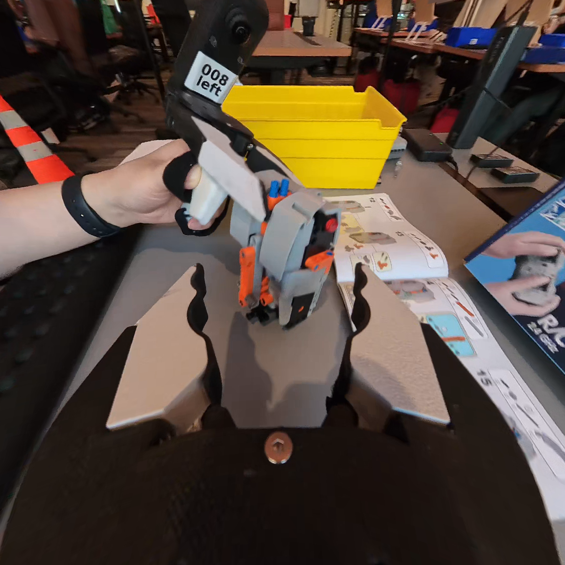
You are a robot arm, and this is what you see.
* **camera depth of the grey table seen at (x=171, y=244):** 30.0 cm
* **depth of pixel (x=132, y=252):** 28.8 cm
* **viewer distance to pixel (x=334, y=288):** 25.3 cm
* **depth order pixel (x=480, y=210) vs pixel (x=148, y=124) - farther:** Pixel (x=148, y=124)
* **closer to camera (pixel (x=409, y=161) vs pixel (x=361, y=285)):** Pixel (x=361, y=285)
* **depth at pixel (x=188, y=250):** 29.2 cm
